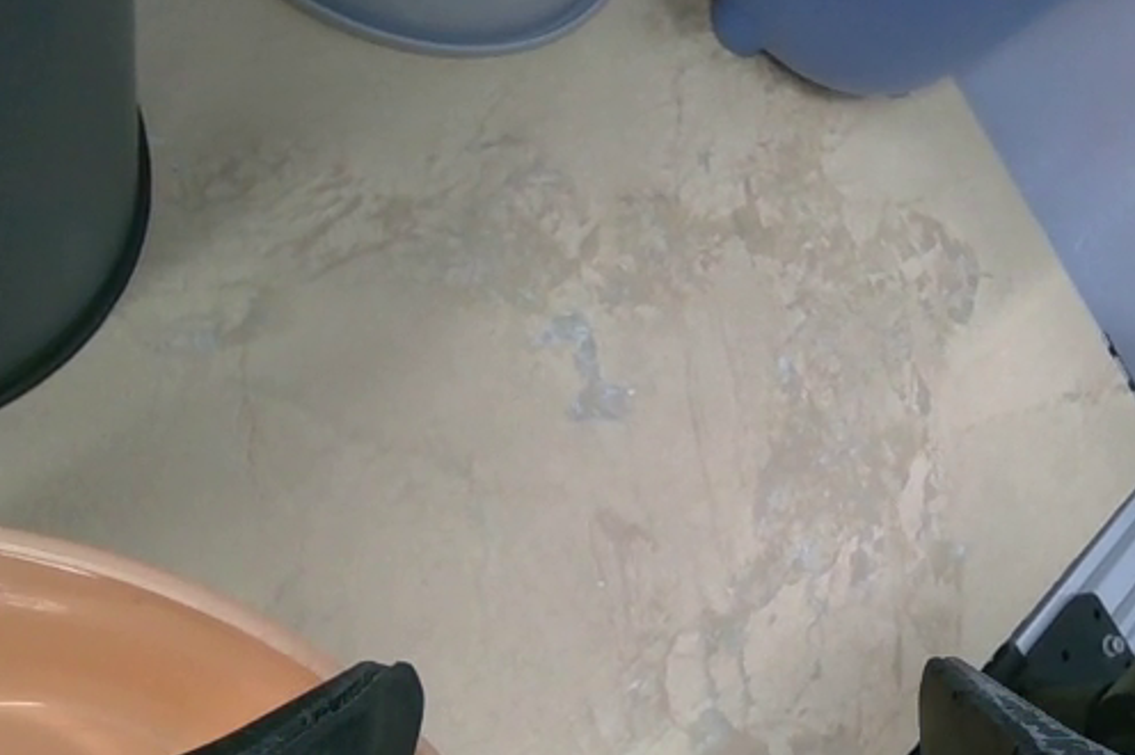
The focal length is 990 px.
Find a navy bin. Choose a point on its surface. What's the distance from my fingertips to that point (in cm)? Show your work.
Where the fingertips would meet: at (665, 678), depth ≈ 14.8 cm
Navy bin: at (872, 26), depth ≈ 47.5 cm
Forward = object depth - fingertip depth = 47.5 - 14.8 = 32.7 cm
Right of the fingertips ≈ 8.4 cm
Down from the fingertips ≈ -26.3 cm
Distance = √(forward² + right² + down²) = √(32.7² + 8.4² + (-26.3)²) = 42.8 cm
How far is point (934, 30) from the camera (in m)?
0.469
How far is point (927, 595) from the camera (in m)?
0.555
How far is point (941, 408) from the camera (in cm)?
58.4
